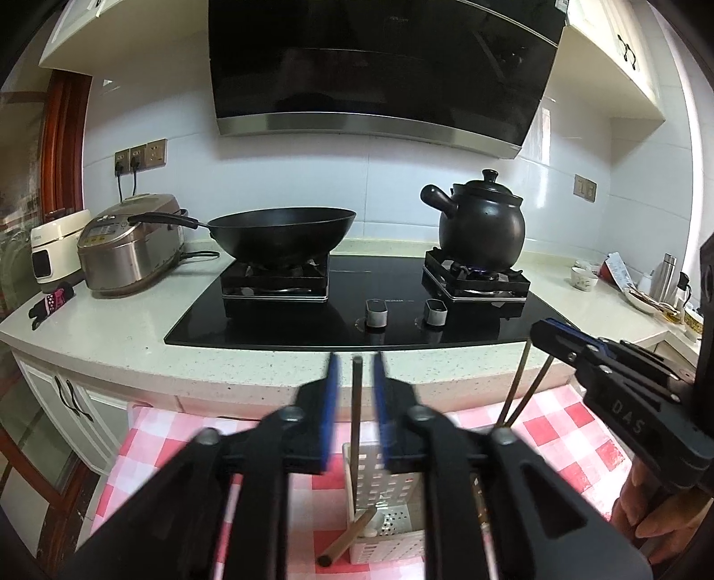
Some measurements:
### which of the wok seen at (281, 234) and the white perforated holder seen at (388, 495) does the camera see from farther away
The wok.

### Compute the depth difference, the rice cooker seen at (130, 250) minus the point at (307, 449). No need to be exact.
Around 392 millimetres.

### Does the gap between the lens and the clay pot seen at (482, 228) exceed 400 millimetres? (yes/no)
Yes.

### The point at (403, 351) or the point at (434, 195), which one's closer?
The point at (403, 351).

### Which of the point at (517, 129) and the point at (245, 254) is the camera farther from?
The point at (517, 129).

